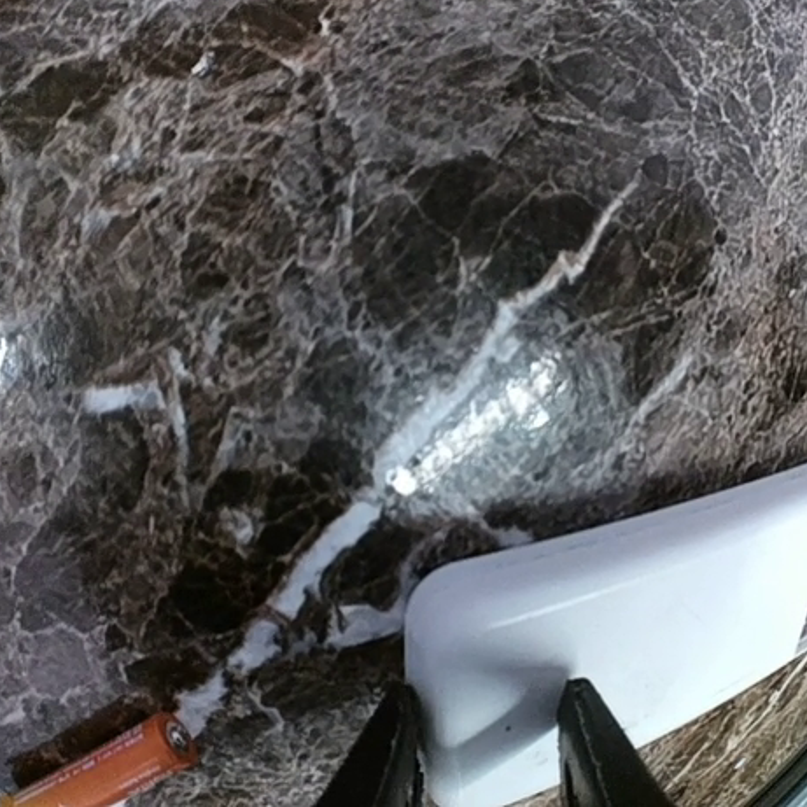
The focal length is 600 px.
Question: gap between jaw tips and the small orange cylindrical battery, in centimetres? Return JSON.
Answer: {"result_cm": 5.7}

